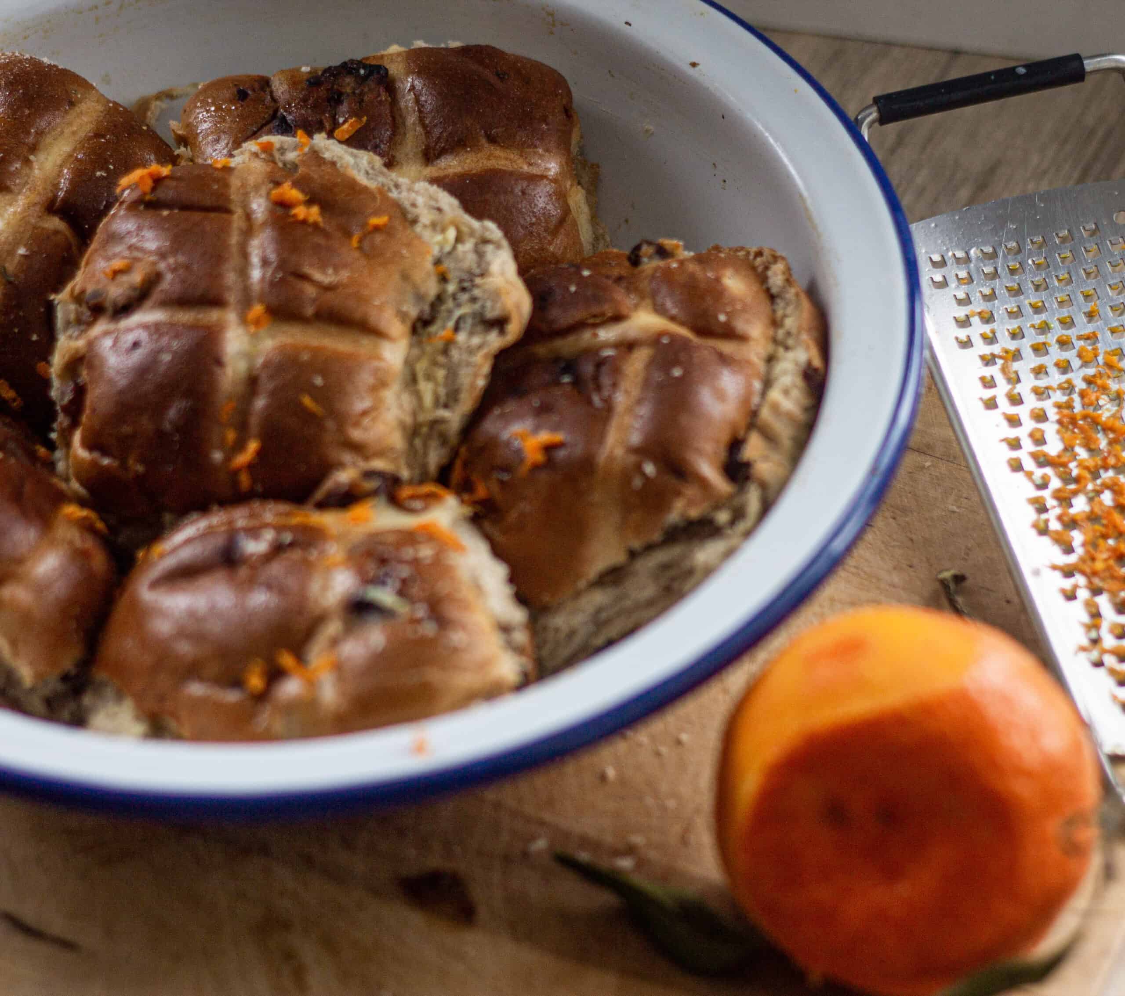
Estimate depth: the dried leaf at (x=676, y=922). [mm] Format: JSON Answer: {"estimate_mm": 341}
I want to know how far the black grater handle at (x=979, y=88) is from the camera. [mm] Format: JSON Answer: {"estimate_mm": 431}
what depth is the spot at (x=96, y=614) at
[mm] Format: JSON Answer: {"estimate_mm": 351}
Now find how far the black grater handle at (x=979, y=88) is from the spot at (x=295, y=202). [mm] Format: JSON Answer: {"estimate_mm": 173}
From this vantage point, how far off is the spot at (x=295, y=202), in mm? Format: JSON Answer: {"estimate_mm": 368}
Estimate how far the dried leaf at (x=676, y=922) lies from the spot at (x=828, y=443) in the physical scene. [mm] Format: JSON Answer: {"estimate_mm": 97}
